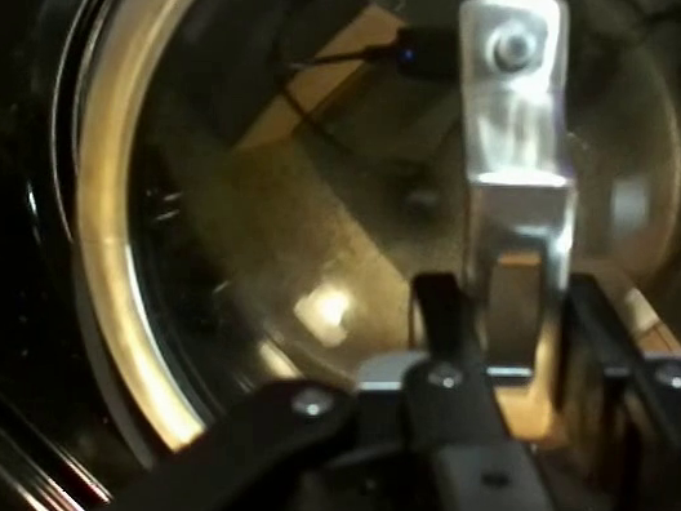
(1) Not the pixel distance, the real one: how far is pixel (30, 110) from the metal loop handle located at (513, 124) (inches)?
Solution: approx 8.6 in
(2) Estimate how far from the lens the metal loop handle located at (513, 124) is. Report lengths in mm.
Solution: 157 mm or so.
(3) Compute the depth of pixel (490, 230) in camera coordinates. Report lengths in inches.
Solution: Approximately 6.1 in.
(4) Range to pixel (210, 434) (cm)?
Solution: Approximately 11.5 cm.
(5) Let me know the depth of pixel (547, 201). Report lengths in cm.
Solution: I'd estimate 15.2 cm.
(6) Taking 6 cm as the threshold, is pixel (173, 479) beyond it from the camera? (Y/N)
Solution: Y.
